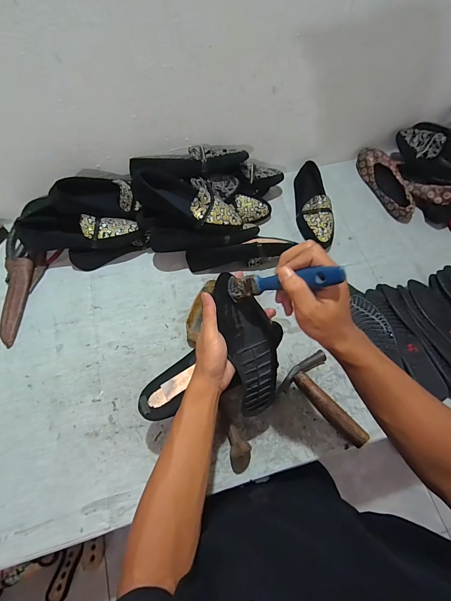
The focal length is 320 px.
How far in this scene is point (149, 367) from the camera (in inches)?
24.96

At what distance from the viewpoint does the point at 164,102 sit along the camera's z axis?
0.625 metres

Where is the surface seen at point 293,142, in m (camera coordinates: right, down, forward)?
(0.169, -0.391, 0.783)

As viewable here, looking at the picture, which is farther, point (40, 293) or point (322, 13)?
point (40, 293)

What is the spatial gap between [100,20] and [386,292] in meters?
0.713

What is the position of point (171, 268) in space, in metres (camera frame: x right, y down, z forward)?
(-0.124, -0.075, 0.735)

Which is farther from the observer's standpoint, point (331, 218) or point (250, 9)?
point (331, 218)

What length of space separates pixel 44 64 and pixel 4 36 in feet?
0.182

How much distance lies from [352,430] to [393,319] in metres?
0.241

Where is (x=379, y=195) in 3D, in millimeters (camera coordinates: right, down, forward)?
(398, -272, 819)

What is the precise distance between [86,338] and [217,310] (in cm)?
36.7

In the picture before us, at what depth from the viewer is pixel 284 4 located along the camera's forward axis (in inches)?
20.69

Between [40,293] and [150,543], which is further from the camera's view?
[40,293]

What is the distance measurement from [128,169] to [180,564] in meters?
0.692

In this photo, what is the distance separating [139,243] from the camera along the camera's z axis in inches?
28.08

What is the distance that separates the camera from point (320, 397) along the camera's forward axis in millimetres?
603

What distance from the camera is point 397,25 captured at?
620 mm

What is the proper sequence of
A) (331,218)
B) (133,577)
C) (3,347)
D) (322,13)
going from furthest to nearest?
1. (331,218)
2. (3,347)
3. (322,13)
4. (133,577)

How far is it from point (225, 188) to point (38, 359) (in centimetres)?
53.3

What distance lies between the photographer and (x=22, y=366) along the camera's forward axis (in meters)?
0.625

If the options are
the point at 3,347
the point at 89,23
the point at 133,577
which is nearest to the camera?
the point at 133,577

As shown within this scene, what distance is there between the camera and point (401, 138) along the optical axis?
82.7 centimetres

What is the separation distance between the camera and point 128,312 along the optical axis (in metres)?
0.685
